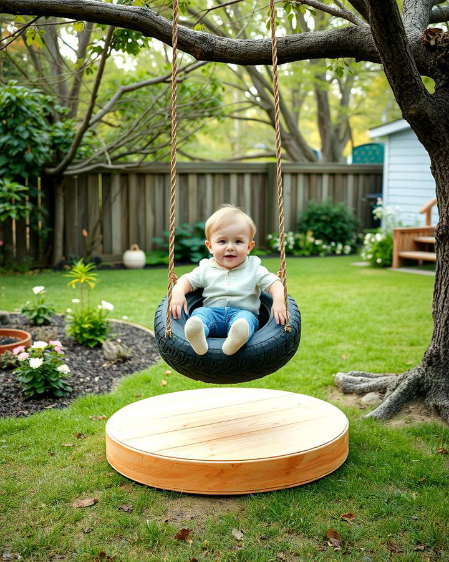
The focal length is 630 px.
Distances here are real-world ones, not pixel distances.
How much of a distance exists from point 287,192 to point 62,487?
10232mm

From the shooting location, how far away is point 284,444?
3.32 meters

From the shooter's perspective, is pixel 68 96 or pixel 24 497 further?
pixel 68 96

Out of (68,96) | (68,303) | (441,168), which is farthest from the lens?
(68,96)

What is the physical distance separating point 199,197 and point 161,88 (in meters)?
2.09

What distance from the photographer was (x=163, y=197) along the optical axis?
38.2 feet

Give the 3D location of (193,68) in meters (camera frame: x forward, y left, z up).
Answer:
(7.19, 0.35, 2.41)

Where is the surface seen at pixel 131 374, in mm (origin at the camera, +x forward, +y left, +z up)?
(5164, 760, -766)

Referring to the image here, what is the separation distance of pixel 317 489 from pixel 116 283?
6.29 metres

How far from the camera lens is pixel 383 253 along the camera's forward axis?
11.1 metres

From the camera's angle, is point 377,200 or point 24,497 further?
point 377,200

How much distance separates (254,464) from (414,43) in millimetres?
2648

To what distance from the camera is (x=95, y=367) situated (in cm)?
527

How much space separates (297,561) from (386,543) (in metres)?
0.42

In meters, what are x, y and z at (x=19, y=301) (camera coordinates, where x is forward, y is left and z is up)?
(7.63, 2.47, -0.25)

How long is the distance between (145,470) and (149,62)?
638 inches

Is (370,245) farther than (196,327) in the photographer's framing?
Yes

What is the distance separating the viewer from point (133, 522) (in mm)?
2906

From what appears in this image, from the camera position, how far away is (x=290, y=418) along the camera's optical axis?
3.72m

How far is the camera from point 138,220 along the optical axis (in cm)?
1150

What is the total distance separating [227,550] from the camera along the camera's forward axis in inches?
106

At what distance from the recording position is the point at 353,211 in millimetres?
13711

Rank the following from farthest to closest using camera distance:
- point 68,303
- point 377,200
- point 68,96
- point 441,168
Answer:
point 377,200 → point 68,96 → point 68,303 → point 441,168
